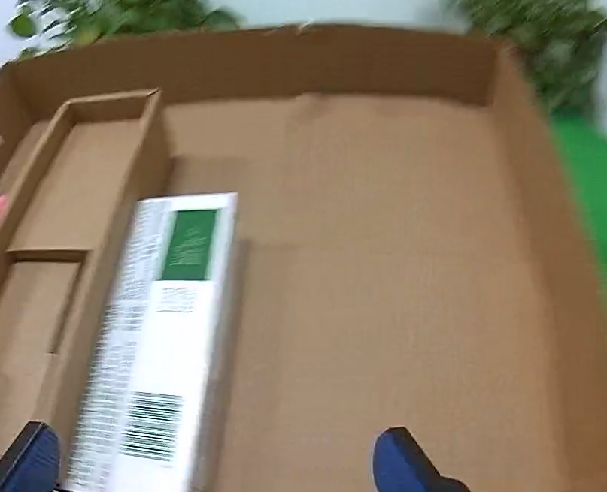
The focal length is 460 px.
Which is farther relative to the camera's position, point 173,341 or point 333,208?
point 333,208

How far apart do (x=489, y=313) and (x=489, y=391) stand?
1.96 inches

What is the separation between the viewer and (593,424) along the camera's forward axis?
18.5 cm

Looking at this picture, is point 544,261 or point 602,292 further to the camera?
point 544,261

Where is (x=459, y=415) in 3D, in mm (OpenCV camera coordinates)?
(85, 85, 225)

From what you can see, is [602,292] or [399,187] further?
[399,187]

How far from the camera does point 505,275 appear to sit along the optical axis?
0.282 m

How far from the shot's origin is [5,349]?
8.39 inches

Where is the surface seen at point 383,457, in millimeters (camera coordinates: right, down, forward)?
(21, 50, 104)

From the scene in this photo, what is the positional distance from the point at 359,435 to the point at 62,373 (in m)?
0.146

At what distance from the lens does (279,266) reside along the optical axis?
28.3 centimetres

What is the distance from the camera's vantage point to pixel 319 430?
21.8cm

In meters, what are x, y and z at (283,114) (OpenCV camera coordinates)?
(-0.013, -0.110, 0.380)

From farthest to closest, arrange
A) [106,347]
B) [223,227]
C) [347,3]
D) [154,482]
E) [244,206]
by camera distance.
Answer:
[347,3] > [244,206] > [223,227] > [106,347] > [154,482]

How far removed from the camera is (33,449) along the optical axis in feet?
0.267

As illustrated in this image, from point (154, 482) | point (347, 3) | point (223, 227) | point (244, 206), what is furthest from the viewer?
point (347, 3)

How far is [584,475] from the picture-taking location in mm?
179

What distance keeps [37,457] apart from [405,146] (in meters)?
0.328

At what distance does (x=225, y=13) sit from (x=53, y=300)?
105.9cm

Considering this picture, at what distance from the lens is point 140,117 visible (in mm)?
320

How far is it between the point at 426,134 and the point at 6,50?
138.3 centimetres

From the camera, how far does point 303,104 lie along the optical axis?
0.388 m
